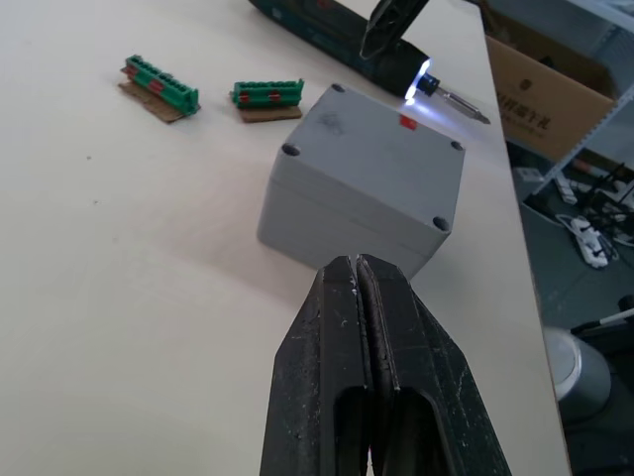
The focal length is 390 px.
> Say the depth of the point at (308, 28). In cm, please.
32.3 cm
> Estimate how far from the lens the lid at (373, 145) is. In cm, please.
18.2 cm
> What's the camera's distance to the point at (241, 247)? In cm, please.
19.2 cm
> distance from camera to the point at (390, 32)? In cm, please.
29.7 cm
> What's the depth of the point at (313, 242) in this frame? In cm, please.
18.4 cm
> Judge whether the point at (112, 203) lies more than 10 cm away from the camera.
Yep
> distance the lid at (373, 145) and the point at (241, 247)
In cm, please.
8.0 cm
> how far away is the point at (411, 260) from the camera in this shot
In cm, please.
17.2 cm
